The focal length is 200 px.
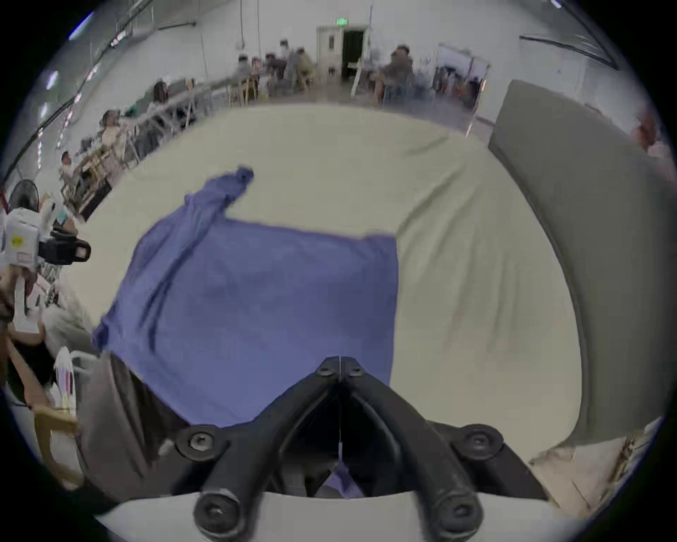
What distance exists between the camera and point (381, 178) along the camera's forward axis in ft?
1.568

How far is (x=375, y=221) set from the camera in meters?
0.391

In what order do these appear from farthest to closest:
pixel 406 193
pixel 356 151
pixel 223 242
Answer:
pixel 356 151
pixel 406 193
pixel 223 242

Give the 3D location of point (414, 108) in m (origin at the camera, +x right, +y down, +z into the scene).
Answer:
(1.628, -3.484, 3.157)

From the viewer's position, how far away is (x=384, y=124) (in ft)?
2.504

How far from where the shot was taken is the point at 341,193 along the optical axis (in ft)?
1.429

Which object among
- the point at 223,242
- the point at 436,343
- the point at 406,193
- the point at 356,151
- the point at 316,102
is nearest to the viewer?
the point at 436,343

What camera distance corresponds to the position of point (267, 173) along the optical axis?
1.577 feet

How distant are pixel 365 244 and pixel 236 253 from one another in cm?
23.6

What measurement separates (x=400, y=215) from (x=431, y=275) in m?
0.150

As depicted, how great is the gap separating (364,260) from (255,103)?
478.8 cm

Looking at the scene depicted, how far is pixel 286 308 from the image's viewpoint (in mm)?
285

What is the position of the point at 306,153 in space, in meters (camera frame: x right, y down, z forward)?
(-0.097, -0.361, 0.545)

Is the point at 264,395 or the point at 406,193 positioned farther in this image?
the point at 406,193

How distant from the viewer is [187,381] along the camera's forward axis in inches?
8.43

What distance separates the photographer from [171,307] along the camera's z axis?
0.886 feet

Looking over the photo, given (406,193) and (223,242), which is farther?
(406,193)

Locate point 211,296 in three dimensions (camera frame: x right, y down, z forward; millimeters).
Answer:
(-209, 42, 287)

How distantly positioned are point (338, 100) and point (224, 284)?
4.265 meters

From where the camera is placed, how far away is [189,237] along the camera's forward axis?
13.88 inches

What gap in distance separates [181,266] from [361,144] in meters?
0.644

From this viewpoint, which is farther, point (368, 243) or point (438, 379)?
point (368, 243)

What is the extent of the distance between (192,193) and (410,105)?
4860mm
